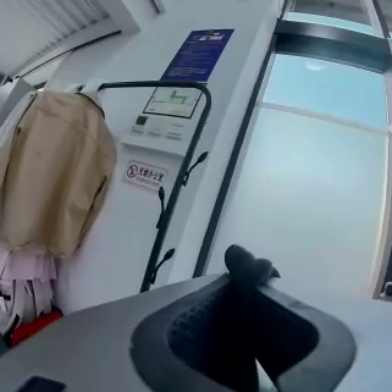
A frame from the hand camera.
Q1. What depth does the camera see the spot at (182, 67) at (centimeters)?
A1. 92 centimeters

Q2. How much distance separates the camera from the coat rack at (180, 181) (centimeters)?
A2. 53 centimeters

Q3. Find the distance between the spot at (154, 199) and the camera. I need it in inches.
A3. 33 inches

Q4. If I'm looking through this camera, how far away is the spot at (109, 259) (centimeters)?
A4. 89 centimeters

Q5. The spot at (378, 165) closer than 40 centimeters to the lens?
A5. no

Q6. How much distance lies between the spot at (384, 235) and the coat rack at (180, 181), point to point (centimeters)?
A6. 105 centimeters

